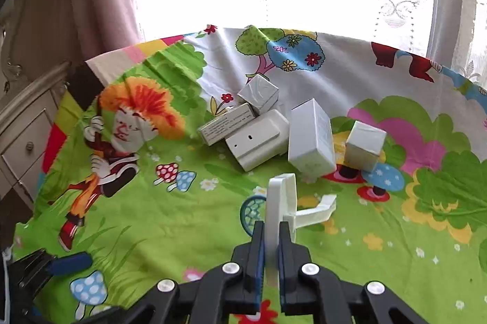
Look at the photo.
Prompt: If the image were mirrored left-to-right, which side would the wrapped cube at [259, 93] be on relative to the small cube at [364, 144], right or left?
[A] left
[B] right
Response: [B] right

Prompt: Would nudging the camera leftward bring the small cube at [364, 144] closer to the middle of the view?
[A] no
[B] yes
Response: [A] no

